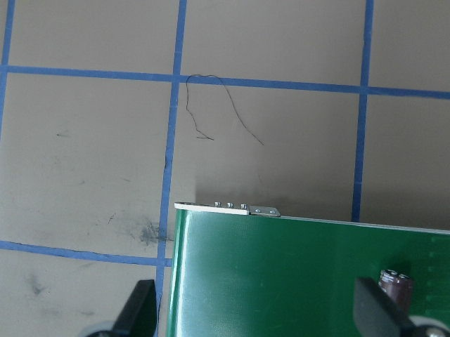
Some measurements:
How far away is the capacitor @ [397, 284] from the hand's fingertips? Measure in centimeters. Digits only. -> 23.5
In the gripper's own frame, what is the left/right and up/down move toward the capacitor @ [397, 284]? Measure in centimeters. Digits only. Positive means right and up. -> [15.8, -7.5]
